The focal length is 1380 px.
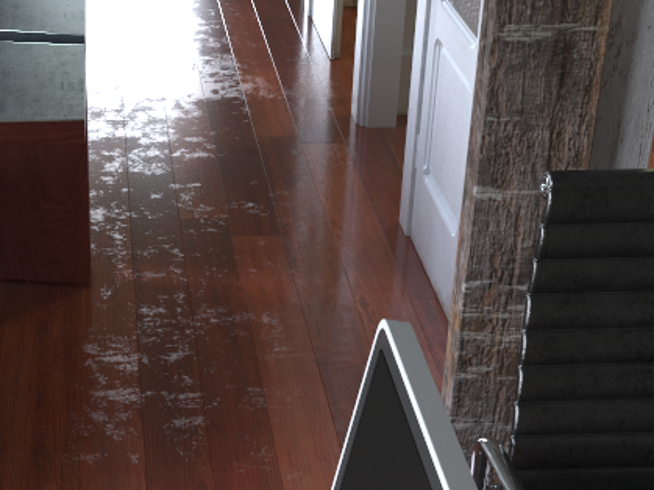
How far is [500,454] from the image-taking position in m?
1.97

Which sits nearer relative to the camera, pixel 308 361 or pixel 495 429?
pixel 495 429

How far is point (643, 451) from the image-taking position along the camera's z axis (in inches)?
81.1

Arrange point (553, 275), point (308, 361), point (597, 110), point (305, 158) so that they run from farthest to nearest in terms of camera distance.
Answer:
point (305, 158)
point (308, 361)
point (597, 110)
point (553, 275)

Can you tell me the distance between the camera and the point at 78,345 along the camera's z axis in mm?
3383

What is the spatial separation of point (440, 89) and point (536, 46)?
149 cm

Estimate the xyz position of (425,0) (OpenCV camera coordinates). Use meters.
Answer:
(0.26, -0.64, 3.69)

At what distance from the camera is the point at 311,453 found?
3.06 metres

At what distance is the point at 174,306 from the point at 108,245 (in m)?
0.38

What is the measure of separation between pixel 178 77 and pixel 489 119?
9.72 ft

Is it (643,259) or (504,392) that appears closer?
(643,259)

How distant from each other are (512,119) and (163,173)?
7.29ft

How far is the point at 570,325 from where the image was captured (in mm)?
2018

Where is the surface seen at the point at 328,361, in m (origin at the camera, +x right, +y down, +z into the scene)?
(0.00, 0.28, 3.39)

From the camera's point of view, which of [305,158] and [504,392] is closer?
[504,392]

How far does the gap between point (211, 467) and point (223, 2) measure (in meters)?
3.22

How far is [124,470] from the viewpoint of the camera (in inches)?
116

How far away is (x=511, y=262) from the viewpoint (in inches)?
92.0

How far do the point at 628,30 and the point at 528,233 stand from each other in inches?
14.0

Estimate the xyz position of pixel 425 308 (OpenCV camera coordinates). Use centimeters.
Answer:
(25, 16, 365)

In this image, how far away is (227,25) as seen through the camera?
18.2 ft

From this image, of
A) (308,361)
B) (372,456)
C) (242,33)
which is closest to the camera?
(372,456)

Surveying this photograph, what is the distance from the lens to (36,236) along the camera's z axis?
3.58 metres
